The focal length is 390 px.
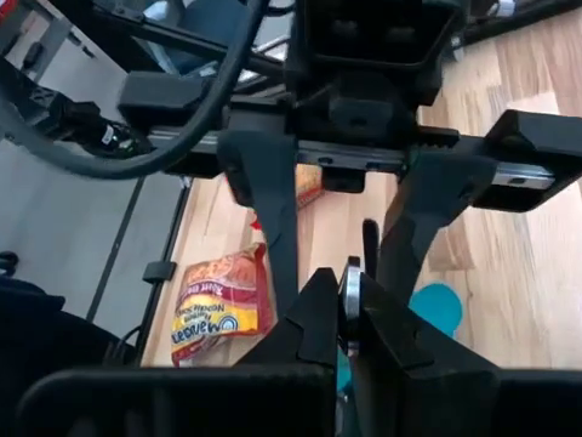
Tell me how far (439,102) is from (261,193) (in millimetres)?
378

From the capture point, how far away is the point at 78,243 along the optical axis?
94.69 inches

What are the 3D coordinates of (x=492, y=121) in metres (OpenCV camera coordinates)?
(0.213, -0.102, 0.406)

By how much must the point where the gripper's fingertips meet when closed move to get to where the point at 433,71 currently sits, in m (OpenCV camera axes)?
(0.041, -0.076, 0.041)

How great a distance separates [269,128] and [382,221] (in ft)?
0.961

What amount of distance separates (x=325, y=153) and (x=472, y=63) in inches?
15.18

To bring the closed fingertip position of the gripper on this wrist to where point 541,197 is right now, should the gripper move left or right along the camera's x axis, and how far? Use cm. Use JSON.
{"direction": "right", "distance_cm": 9.7}

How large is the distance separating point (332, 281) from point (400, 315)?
0.078 feet

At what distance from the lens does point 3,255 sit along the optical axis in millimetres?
2735

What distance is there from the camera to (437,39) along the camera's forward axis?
0.436 ft

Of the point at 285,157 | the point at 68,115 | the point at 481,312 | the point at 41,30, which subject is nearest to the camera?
the point at 285,157

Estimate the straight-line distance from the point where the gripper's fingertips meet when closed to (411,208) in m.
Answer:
0.054

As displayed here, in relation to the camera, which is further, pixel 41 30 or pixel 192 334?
pixel 41 30

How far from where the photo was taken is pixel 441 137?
157 mm

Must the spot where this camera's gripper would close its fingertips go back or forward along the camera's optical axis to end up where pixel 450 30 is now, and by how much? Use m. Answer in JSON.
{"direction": "forward", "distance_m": 0.021}

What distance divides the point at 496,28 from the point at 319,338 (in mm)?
517

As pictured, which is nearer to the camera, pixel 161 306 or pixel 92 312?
pixel 161 306

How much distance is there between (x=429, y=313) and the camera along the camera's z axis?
279 millimetres

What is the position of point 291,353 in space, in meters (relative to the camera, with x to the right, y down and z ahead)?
(0.000, 0.021, 0.062)

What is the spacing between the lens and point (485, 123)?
410 mm

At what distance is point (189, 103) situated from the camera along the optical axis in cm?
15.0

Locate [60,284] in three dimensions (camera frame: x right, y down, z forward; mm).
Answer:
(-1318, 378, 2281)

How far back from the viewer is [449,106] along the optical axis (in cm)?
44.5

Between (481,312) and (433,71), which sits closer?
(433,71)

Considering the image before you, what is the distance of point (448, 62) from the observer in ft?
1.566

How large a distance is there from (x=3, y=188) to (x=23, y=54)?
1155 millimetres

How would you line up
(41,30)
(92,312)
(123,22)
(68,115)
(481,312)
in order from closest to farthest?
1. (481,312)
2. (123,22)
3. (68,115)
4. (92,312)
5. (41,30)
